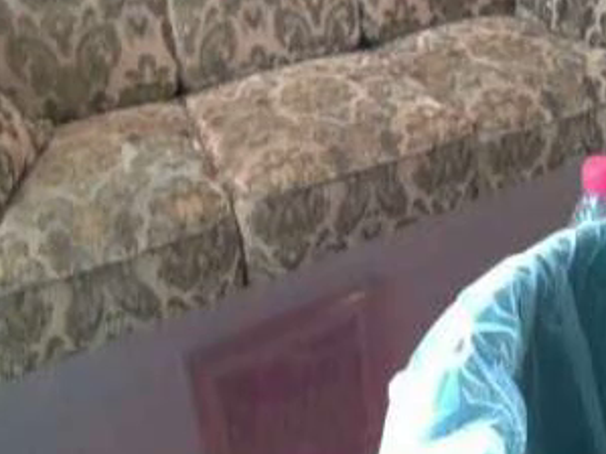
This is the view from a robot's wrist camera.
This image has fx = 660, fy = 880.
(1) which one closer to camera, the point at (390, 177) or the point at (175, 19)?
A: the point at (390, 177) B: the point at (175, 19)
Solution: A
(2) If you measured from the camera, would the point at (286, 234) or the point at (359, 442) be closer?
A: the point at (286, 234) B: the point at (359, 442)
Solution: B
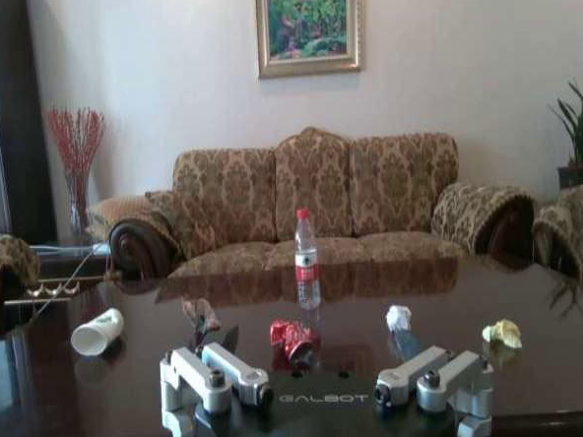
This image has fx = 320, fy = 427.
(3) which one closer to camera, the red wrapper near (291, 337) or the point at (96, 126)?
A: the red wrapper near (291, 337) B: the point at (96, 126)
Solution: A
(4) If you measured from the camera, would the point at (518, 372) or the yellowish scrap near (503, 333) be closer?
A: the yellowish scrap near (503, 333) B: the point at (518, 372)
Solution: B
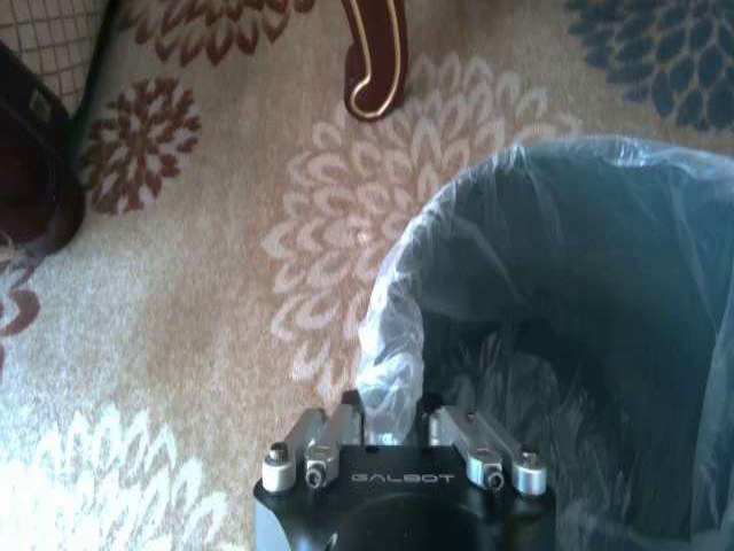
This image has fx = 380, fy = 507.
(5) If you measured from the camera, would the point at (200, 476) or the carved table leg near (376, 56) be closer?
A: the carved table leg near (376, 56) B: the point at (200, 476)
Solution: B
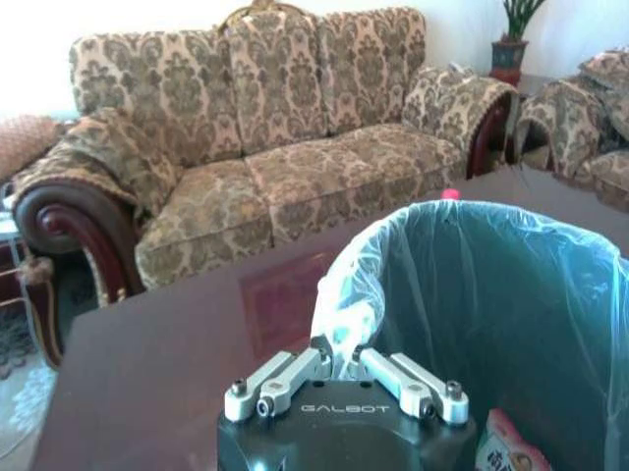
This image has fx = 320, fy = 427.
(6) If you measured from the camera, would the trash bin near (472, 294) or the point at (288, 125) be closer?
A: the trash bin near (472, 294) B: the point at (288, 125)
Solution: A
